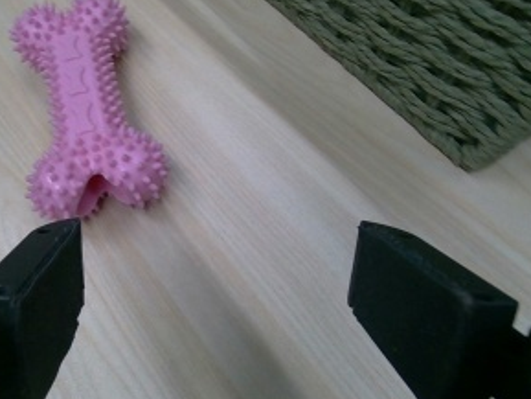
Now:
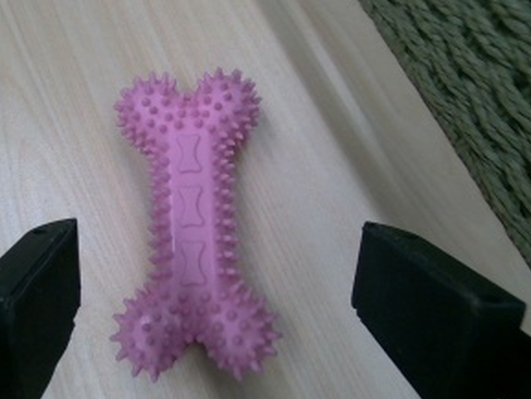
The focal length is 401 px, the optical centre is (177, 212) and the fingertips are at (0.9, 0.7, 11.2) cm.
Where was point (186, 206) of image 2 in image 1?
[72, 81]
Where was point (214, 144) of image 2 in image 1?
[90, 38]
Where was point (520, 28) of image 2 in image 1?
out of view
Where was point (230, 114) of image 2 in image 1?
[100, 17]
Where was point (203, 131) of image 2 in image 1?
[80, 32]
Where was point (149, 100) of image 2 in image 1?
[33, 19]
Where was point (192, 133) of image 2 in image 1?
[71, 35]
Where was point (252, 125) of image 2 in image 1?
[122, 27]
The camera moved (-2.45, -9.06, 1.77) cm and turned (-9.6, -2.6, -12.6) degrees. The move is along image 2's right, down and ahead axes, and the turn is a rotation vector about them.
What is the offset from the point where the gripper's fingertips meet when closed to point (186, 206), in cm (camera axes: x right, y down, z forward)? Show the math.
Match in image 1: (72, 81)
Lens distortion: small
Corrected for the turn = (72, 81) rotated by (9.6, 2.6, 12.6) degrees = (125, -16)
Shift in y = -16 - 206 = -222 px
Pixels from centre = -16 - 212 = -228 px
Depth = (focal length * move down - pixels from centre * move ahead) / shift = (401 * (-9.06) - (-228) * 1.77) / (-222) = (-3633.06 - (-403.56)) / (-222) = -3229.5 / (-222) = 14.5 cm
Right of the camera = (x - centre x) * depth / focal length = (186 - 177) * 14.5 / 401 = 0.3 cm
Down from the camera = (y - centre y) * depth / focal length = (206 - 212) * 14.5 / 401 = -0.2 cm
Offset = (right, down, depth) - fingertips = (0.3, -0.2, 14.5) - (0.9, 0.7, 11.2) = (-0.6, -0.9, 3.3) cm
If I closed now, would that point be between the fingertips? no
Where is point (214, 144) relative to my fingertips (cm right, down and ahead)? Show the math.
Match in image 1: (90, 38)
Lens distortion: small
Corrected for the turn = (90, 38) rotated by (9.6, 2.6, 12.6) degrees = (153, -62)
Shift in y = -62 - 144 = -206 px
Pixels from centre = -62 - 212 = -274 px
Depth = (focal length * move down - pixels from centre * move ahead) / shift = (401 * (-9.06) - (-274) * 1.77) / (-206) = (-3633.06 - (-484.98)) / (-206) = -3148.08 / (-206) = 15.3 cm
Right of the camera = (x - centre x) * depth / focal length = (214 - 177) * 15.3 / 401 = 1.4 cm
Down from the camera = (y - centre y) * depth / focal length = (144 - 212) * 15.3 / 401 = -2.6 cm
Offset = (right, down, depth) - fingertips = (1.4, -2.6, 15.3) - (0.9, 0.7, 11.2) = (0.5, -3.3, 4.1) cm
If I closed now, would that point be between the fingertips? no
